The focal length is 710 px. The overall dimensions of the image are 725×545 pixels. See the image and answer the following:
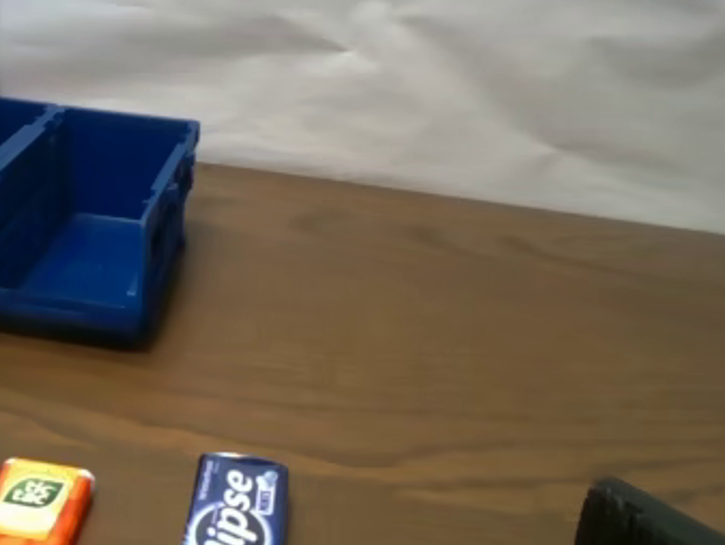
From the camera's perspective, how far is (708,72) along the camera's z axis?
0.585 meters

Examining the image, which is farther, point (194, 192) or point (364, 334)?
point (194, 192)

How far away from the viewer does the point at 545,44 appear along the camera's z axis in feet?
1.866

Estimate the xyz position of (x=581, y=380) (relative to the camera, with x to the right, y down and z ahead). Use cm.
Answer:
(12.5, 6.2, 43.6)

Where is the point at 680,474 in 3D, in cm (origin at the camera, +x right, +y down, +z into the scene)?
(15.6, 10.1, 38.3)

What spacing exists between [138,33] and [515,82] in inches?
12.01

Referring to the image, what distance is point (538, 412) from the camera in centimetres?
40.2

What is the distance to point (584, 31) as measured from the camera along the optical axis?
56.5 centimetres

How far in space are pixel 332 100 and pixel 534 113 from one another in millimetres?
164

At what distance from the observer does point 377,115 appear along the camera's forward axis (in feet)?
1.947

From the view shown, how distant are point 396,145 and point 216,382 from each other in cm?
30.9

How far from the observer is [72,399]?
336 millimetres

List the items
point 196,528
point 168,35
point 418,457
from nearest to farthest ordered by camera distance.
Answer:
1. point 196,528
2. point 418,457
3. point 168,35

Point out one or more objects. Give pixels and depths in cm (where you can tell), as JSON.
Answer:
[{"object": "blue tray", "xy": [65, 287]}, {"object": "loose orange pack", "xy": [20, 539], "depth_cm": 24.9}]

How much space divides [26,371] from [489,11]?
0.422 meters

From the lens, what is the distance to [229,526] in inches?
10.29

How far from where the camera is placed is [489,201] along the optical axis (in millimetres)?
640

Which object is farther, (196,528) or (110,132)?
(110,132)
